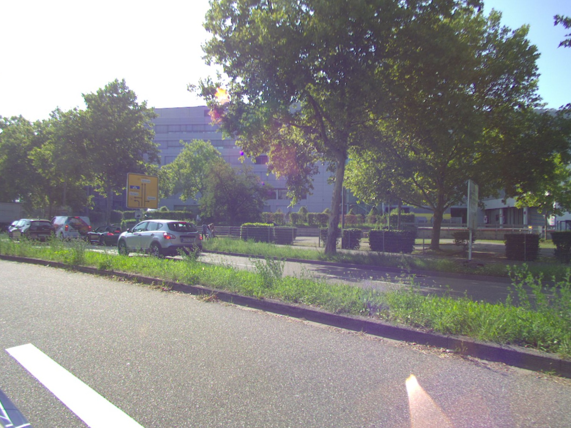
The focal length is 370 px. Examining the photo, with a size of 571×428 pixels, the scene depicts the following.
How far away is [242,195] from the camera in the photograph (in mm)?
41182

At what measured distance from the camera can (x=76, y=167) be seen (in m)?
29.1

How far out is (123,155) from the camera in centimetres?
3392

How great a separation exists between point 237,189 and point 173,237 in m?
29.3

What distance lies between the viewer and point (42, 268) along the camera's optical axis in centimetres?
1085

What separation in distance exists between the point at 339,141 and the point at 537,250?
11.1 metres

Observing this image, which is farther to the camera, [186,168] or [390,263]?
[186,168]

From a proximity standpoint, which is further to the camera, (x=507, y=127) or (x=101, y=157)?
(x=101, y=157)

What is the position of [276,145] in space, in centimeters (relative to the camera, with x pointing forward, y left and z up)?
(2071, 49, 378)

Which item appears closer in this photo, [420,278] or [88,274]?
[88,274]

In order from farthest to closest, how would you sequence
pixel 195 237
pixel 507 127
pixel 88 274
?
pixel 507 127
pixel 195 237
pixel 88 274

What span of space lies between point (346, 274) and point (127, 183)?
24.6 m

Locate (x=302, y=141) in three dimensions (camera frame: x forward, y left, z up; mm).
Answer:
(19861, -895, 3817)

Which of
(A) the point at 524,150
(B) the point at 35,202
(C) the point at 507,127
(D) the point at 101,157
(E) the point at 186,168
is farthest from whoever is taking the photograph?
(E) the point at 186,168

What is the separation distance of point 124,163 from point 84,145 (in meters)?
4.08

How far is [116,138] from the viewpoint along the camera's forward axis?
2941cm

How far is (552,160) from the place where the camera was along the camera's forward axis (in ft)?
60.9

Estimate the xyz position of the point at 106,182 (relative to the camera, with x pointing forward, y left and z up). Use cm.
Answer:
(3292, 1622, 274)

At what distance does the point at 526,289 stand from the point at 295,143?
13.5m

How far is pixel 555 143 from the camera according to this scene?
18.5 m

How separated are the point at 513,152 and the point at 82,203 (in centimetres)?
4288

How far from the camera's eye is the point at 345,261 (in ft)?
46.7

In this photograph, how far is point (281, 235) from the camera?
94.9 feet
